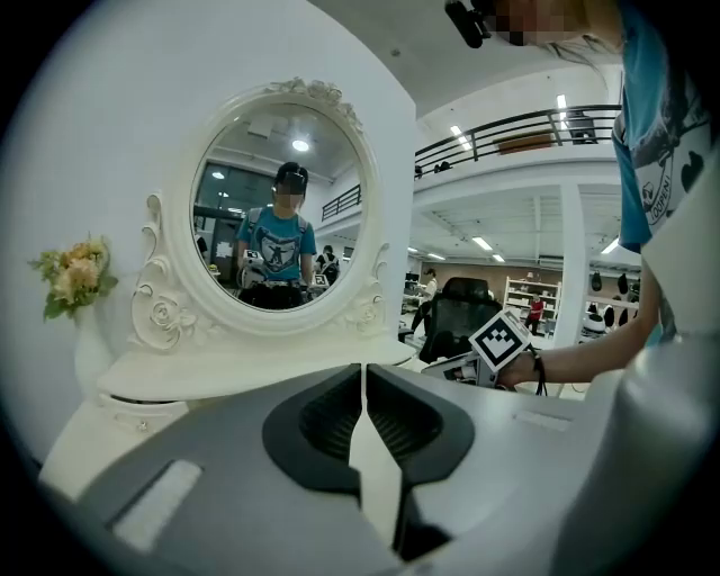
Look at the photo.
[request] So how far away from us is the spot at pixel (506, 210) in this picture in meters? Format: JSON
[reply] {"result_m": 2.29}
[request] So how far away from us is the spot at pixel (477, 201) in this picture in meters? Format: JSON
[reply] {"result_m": 2.21}
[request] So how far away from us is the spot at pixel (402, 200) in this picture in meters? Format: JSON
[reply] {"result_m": 0.59}
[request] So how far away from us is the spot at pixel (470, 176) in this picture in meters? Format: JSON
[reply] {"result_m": 1.92}
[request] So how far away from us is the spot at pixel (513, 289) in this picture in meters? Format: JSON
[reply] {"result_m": 4.44}
